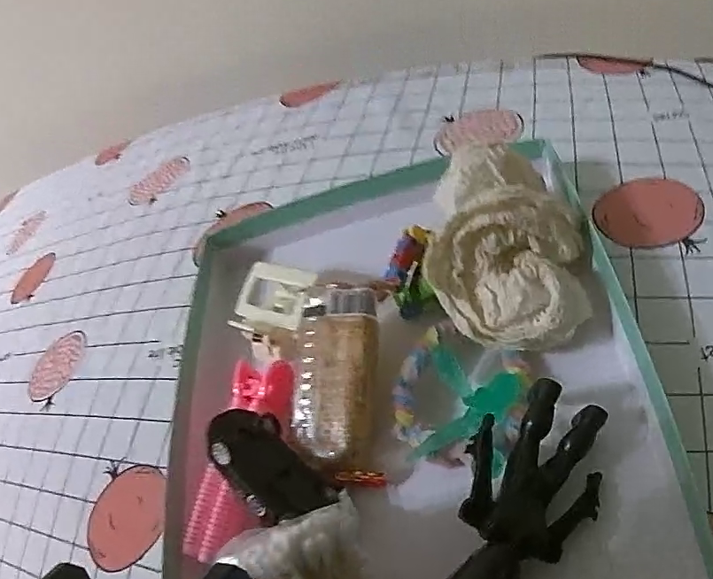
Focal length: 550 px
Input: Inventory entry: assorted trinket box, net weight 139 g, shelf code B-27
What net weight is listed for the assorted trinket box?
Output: 139 g
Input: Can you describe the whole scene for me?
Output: A shallow box with a mint-green rim sits on a white grid-patterned cloth printed with reddish fruit shapes. Inside it is a jumble of small things, including a clear container with tan contents, a crumpled cream fabric, a pastel ring with a green shape over it, a pink ribbed item and a black toy car. Black fingers reach in from the bottom edge, and a plain pale wall is behind.
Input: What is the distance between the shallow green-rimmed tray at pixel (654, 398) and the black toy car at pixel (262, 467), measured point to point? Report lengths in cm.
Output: 16.0 cm
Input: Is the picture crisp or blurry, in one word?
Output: Blurry
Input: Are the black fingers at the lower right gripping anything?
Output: No, they are spread open and don't appear to be gripping anything.
